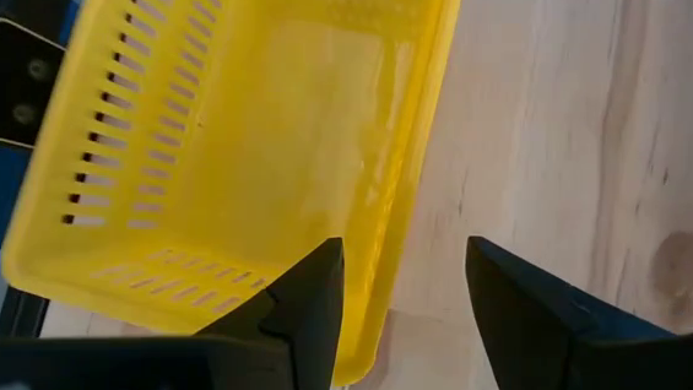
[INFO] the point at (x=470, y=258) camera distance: 4.0 inches
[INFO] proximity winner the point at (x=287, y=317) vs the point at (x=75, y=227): The point at (x=287, y=317)
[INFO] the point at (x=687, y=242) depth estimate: 5.6 inches
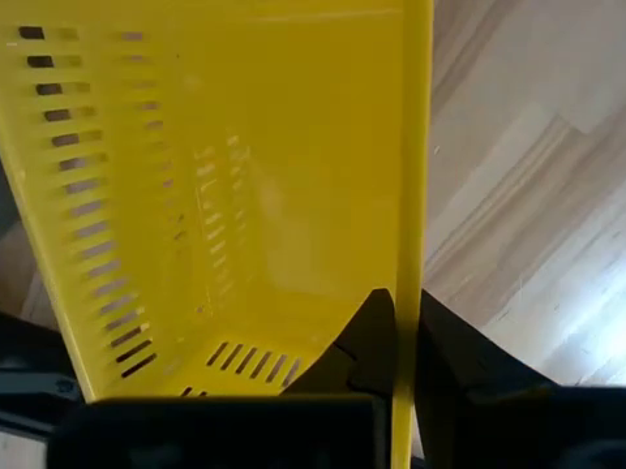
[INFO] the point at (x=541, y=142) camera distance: 8.4 inches
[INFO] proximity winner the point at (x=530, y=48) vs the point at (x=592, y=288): The point at (x=530, y=48)
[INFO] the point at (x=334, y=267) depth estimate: 8.5 inches
